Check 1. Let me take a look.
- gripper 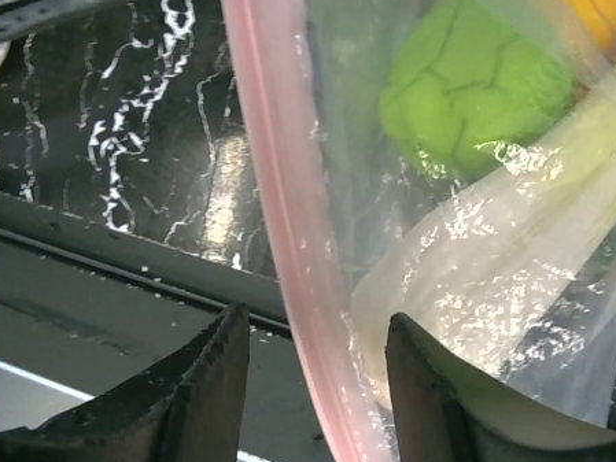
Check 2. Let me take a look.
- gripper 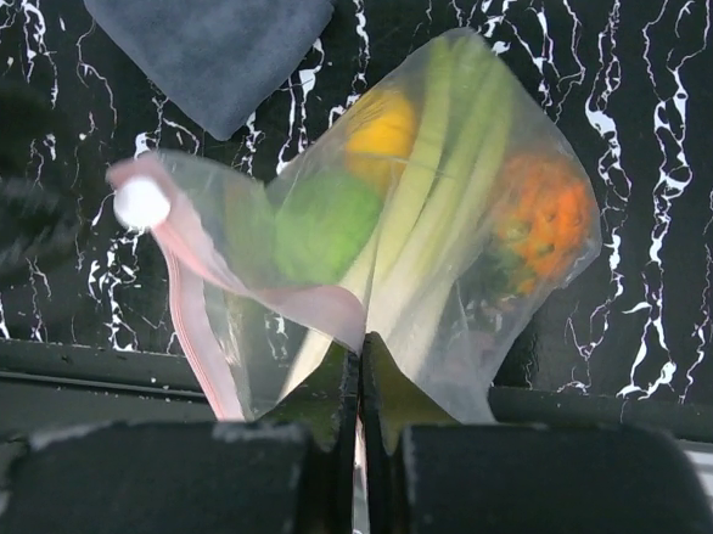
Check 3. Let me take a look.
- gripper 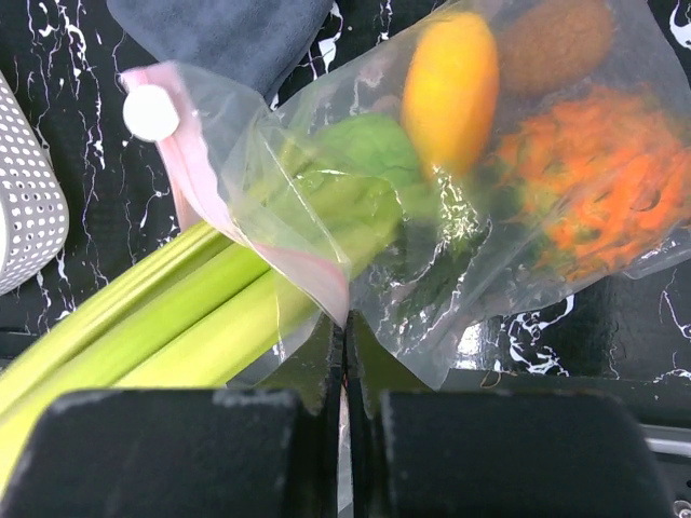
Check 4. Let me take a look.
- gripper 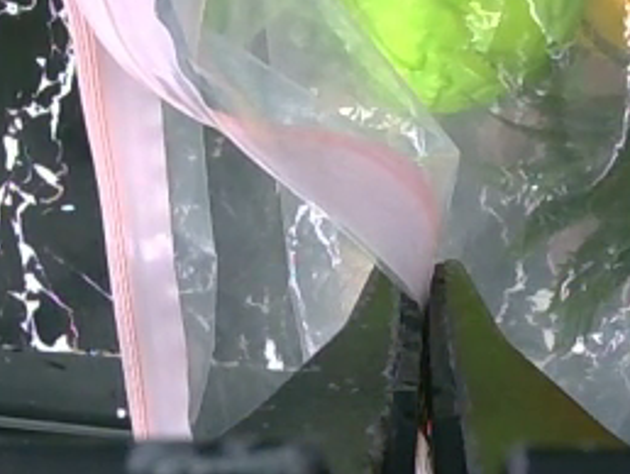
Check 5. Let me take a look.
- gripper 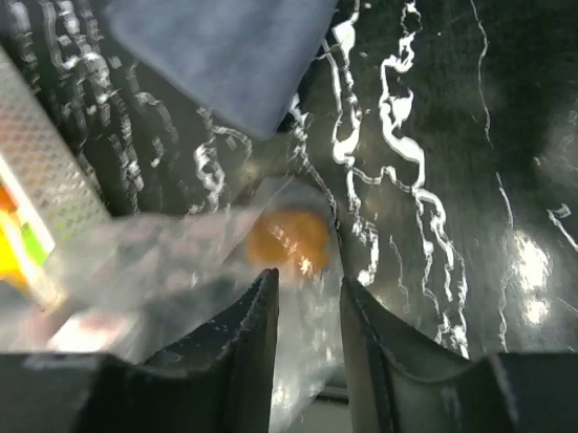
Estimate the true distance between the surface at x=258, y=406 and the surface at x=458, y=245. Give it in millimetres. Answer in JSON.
{"estimate_mm": 217}
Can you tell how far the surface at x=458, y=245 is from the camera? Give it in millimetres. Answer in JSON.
{"estimate_mm": 275}
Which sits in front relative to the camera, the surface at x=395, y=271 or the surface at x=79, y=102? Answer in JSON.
{"estimate": "surface at x=395, y=271"}
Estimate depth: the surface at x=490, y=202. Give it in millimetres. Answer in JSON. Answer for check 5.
{"estimate_mm": 259}
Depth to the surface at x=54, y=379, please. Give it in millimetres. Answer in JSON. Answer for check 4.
{"estimate_mm": 443}
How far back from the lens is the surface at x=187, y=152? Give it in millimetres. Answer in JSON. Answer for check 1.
{"estimate_mm": 415}
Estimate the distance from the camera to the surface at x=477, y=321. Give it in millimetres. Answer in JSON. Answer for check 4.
{"estimate_mm": 114}
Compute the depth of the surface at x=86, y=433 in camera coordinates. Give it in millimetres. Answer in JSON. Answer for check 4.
{"estimate_mm": 443}
